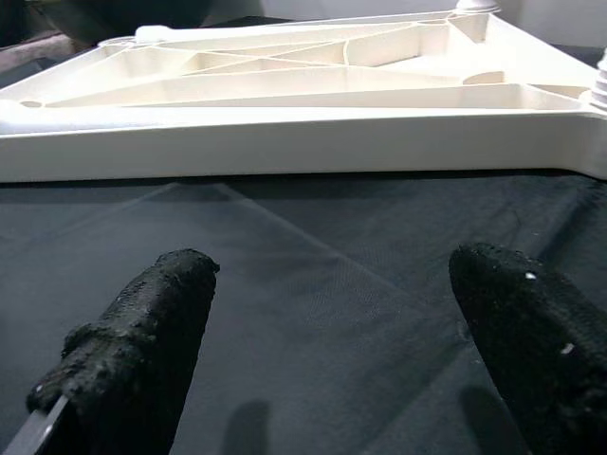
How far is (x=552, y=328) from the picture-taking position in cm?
6.3

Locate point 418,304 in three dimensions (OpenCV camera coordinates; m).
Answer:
(0.039, 0.028, 0.137)

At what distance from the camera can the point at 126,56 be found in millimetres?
389

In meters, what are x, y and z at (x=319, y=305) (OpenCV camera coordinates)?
(0.004, 0.029, 0.141)

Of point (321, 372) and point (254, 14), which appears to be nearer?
point (321, 372)

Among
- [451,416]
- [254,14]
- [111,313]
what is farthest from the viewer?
[254,14]

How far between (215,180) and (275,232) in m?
0.06

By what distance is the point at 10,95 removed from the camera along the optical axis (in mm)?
286

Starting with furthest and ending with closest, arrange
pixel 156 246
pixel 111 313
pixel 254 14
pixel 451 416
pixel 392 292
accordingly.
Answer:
pixel 254 14 → pixel 156 246 → pixel 392 292 → pixel 451 416 → pixel 111 313

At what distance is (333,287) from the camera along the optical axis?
0.482 feet

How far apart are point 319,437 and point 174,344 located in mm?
60

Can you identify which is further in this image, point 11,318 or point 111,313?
point 11,318

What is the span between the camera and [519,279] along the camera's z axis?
0.07 metres

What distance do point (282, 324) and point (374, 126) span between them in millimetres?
104

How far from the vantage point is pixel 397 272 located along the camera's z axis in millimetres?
149

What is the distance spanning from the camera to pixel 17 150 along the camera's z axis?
0.23 m

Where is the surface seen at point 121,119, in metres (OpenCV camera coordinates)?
(-0.108, -0.061, 0.218)

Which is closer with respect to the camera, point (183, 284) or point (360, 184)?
point (183, 284)

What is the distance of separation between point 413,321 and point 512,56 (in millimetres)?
254

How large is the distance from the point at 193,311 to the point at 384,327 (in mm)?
74

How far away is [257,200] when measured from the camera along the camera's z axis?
0.639 ft

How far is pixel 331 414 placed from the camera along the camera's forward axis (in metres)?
0.11

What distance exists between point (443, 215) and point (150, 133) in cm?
15.7
